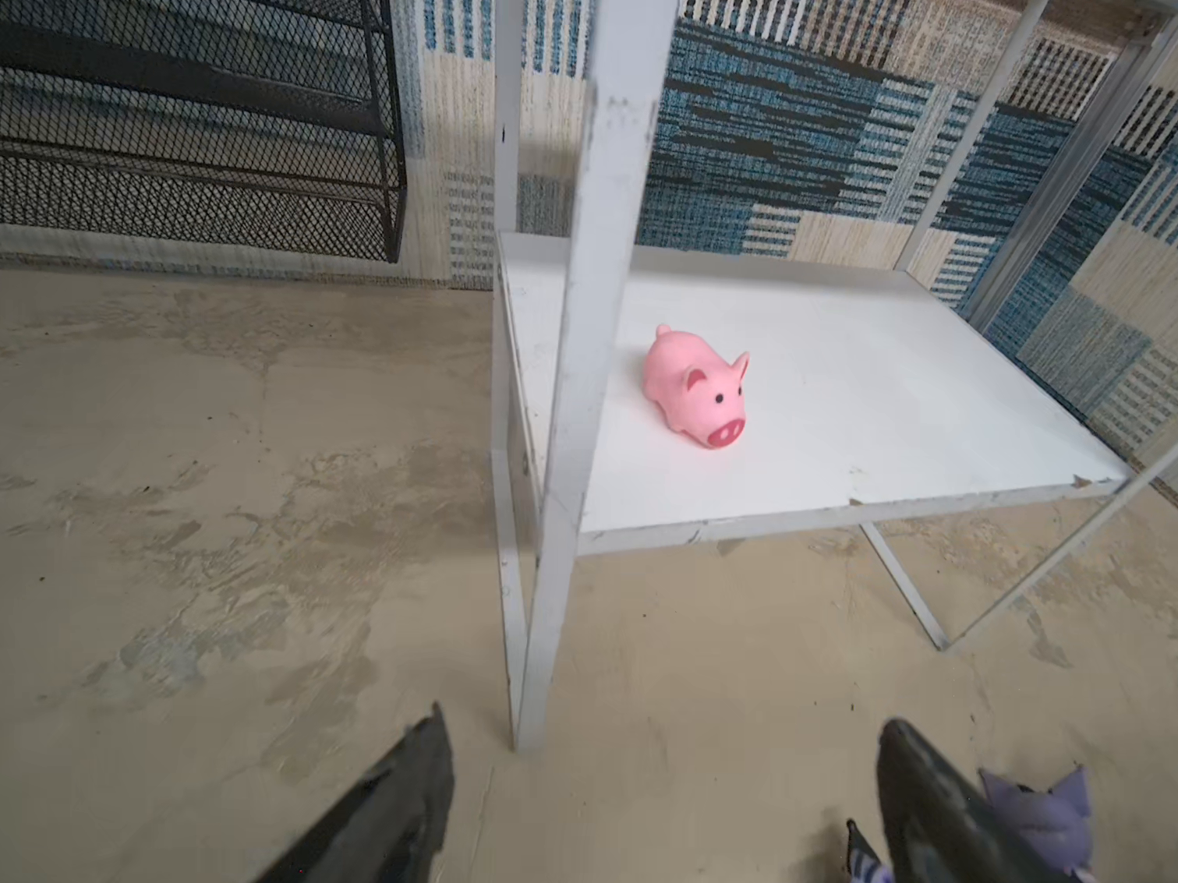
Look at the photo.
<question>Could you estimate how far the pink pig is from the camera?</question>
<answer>186 mm.</answer>
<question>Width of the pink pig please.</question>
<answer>40 mm.</answer>
